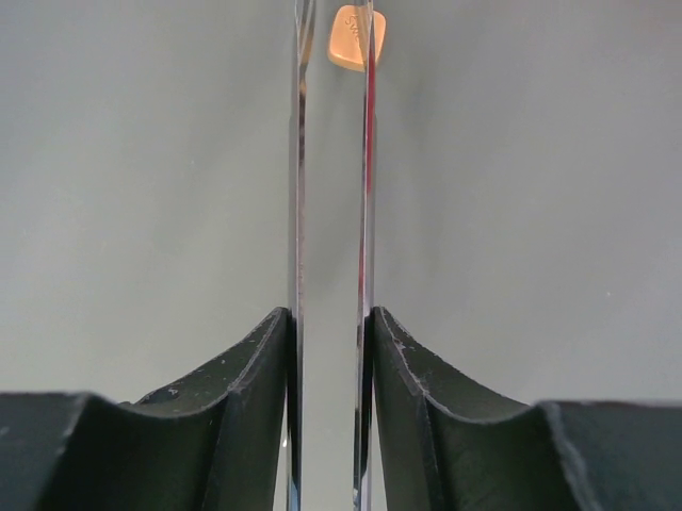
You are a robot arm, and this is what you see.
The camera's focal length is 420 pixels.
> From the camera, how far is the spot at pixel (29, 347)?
Approximately 238 millimeters
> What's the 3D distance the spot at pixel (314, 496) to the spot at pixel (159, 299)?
Approximately 157 millimeters
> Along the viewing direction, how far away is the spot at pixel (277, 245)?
Approximately 226 millimeters
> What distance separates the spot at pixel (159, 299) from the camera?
Approximately 232 millimeters
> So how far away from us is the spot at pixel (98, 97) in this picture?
Approximately 209 millimeters
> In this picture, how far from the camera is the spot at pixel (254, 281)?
Approximately 231 millimeters
